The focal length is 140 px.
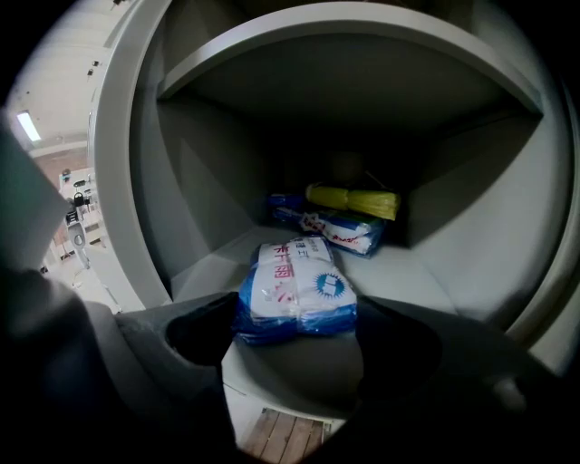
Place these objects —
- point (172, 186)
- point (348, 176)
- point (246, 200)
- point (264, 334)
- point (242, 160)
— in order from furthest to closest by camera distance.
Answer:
point (348, 176), point (246, 200), point (242, 160), point (172, 186), point (264, 334)

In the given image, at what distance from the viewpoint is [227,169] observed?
0.633 feet

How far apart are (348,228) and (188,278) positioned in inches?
8.71

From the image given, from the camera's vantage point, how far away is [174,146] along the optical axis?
0.352 ft

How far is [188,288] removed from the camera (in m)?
0.119

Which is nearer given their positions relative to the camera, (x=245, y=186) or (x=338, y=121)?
(x=338, y=121)

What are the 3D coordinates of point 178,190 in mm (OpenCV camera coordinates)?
(-127, -43, 126)

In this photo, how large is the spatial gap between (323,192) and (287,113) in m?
0.157

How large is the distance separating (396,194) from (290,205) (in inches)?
8.41

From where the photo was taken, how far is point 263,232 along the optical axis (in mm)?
271

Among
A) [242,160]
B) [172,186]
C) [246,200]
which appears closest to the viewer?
[172,186]

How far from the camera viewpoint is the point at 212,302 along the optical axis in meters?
0.061

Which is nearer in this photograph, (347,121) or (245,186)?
(347,121)

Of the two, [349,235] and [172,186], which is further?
[349,235]

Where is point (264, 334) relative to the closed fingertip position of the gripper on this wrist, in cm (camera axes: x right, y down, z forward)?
(-1.0, 1.3, -3.5)

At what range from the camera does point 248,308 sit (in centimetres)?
7.7

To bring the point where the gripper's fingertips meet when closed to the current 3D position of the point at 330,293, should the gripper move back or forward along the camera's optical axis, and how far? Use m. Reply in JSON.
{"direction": "back", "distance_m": 0.019}

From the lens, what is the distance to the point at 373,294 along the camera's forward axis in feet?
0.409

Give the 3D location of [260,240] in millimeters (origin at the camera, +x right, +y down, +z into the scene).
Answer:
(-55, 21, 237)

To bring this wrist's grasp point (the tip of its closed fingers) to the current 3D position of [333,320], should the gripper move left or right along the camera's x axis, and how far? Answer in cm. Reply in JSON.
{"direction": "right", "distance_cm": 3.4}

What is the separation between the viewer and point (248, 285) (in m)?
0.092

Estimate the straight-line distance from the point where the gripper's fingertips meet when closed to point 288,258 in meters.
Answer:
0.029

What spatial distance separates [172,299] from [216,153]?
0.190 m

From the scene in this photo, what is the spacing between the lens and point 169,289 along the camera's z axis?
11.3cm

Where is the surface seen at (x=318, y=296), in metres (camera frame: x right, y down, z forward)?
(0.018, 0.046, 0.085)

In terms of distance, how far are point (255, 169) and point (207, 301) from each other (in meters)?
0.264

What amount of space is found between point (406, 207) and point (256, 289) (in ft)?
1.079
